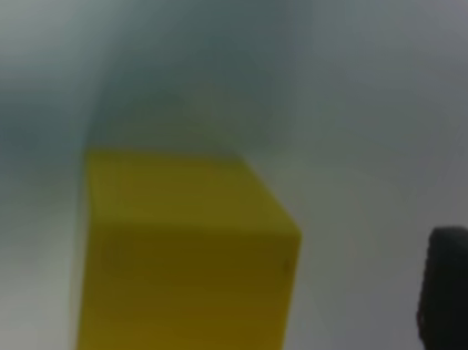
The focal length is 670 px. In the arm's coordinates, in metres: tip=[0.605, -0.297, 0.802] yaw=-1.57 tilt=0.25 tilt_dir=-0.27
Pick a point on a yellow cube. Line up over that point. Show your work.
Yellow cube: at (184, 259)
Going straight down, the gripper lands at: (149, 267)
Gap right in the image ~ 0.006 m
Gap up in the image ~ 0.003 m
Image right, in the arm's axes = (cos(yaw), sin(yaw)) = (cos(-1.57), sin(-1.57)) = (0.001, -1.000)
Image up, in the arm's axes = (-sin(yaw), cos(yaw)) = (1.000, 0.001)
Move = gap right * image right + gap up * image up = 0.006 * (0.001, -1.000) + 0.003 * (1.000, 0.001) = (0.003, -0.006) m
New position = tip + move = (0.605, -0.297) + (0.003, -0.006) = (0.608, -0.303) m
Length of the move = sqrt(0.003**2 + (-0.006)**2) = 0.007 m
Lined up to begin with (within 0.02 m)? 0.007 < 0.02, so yes
